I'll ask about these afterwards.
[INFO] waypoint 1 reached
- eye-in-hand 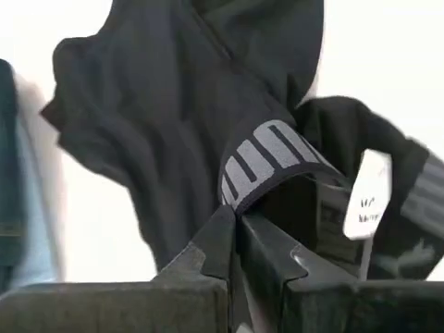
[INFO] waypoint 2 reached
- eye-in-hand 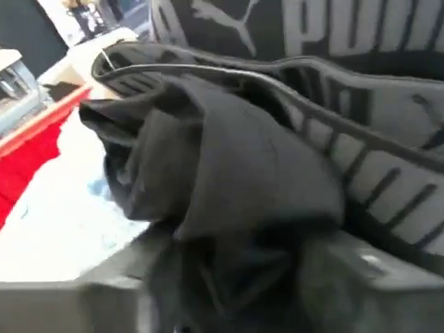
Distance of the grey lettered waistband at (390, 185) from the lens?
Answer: 8.1 cm.
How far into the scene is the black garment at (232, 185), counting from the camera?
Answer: 8.0 cm.
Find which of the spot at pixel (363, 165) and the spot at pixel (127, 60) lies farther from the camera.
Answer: The spot at pixel (127, 60).
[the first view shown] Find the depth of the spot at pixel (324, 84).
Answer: 20.1 cm.
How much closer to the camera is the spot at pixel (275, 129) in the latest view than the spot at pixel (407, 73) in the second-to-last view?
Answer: 9.7 cm.
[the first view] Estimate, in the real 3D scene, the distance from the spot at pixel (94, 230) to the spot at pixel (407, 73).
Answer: 29.4 cm.
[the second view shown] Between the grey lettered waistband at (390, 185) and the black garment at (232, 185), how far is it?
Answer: 4.2 cm.
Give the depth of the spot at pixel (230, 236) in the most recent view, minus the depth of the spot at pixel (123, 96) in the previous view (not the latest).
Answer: -17.0 cm.
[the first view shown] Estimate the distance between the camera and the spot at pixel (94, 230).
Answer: 30.0 cm.
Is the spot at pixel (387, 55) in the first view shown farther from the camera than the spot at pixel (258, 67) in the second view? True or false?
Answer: True.
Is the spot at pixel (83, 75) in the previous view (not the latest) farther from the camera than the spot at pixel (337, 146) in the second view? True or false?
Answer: True.
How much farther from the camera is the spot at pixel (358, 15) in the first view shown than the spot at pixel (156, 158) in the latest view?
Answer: 10.7 cm.
